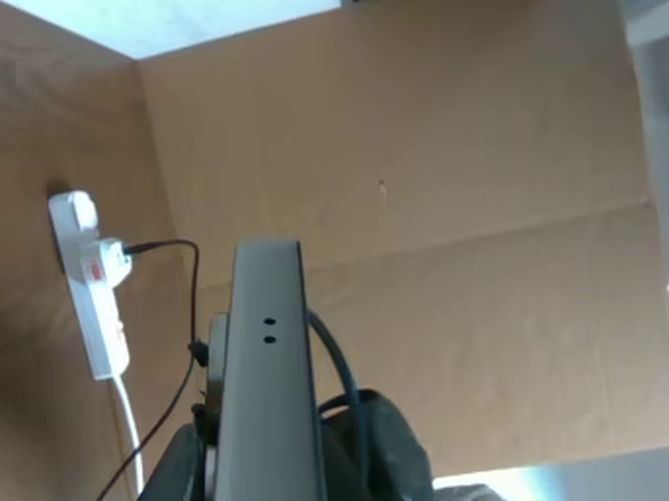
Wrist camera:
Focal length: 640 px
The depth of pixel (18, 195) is 59.2 cm.
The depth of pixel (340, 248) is 107.2 cm.
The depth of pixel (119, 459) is 70.5 cm.
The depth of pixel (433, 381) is 109.9 cm.
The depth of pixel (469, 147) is 104.0 cm.
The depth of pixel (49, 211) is 65.0 cm.
